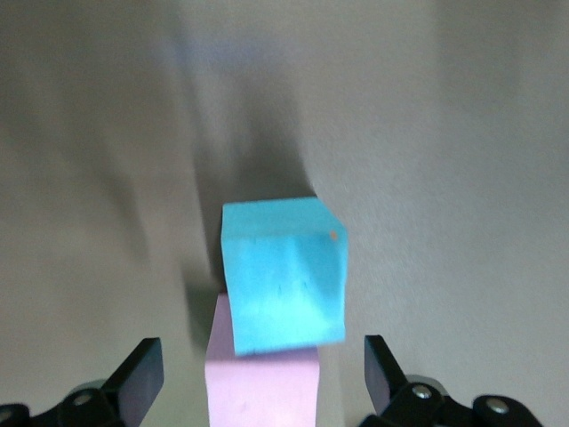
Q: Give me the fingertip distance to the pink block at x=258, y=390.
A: Roughly 1.4 inches
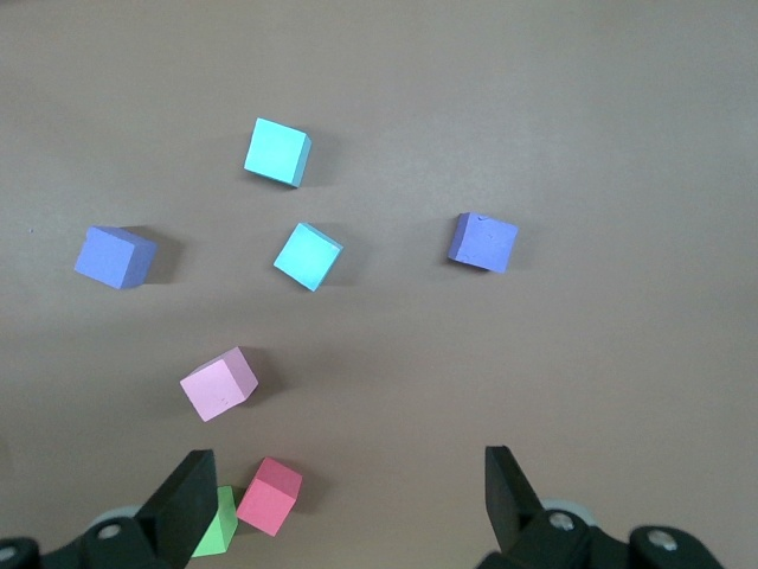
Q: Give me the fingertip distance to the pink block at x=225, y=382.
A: Roughly 17.5 inches
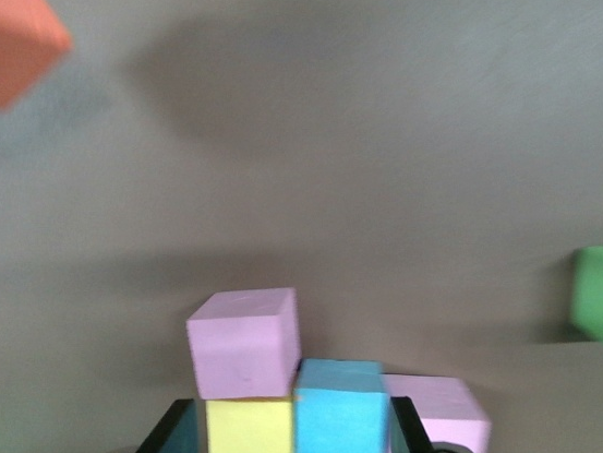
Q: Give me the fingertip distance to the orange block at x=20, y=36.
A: Roughly 8.2 inches
